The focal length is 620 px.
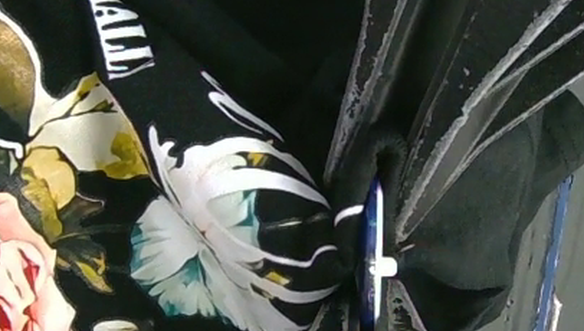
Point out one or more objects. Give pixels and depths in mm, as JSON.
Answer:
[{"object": "brooch", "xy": [376, 246], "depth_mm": 118}, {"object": "white flower", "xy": [207, 229], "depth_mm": 135}]

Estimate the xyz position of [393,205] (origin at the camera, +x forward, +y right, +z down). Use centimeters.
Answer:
(12.4, 2.1, 0.8)

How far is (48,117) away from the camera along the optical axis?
152 millimetres

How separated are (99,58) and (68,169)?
0.027 meters

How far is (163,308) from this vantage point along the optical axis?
0.166 metres

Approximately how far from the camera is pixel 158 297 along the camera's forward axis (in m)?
0.166

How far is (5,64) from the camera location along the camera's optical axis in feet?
0.478

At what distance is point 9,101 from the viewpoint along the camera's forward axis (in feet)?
0.484

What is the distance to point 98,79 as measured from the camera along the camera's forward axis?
0.158 meters

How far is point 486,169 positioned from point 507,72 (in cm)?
10.8

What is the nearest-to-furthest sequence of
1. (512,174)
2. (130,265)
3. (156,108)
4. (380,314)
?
(380,314) < (156,108) < (130,265) < (512,174)

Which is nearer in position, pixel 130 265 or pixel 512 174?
pixel 130 265

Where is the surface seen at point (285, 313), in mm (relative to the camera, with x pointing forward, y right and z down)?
(132, -1, 32)

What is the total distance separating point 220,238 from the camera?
134mm

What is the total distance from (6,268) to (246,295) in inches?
2.16

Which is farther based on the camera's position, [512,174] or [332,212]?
[512,174]

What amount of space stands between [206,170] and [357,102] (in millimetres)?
35

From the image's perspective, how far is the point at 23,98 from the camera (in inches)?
5.85
